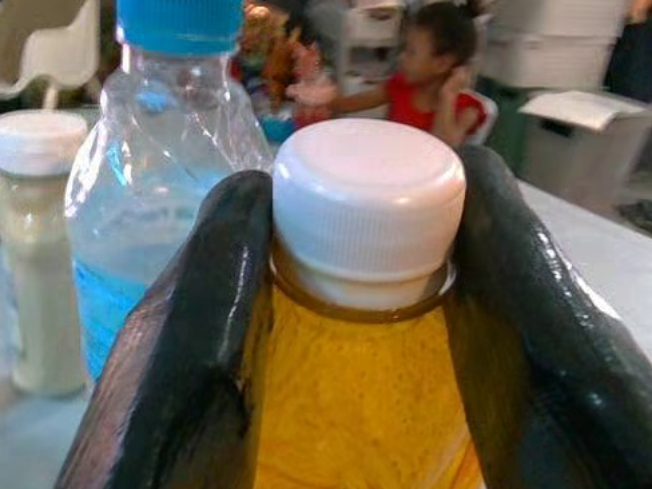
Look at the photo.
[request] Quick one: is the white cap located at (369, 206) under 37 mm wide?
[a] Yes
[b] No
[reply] a
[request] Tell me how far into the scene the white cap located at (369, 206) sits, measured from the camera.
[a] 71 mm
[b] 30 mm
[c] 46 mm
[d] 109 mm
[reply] a
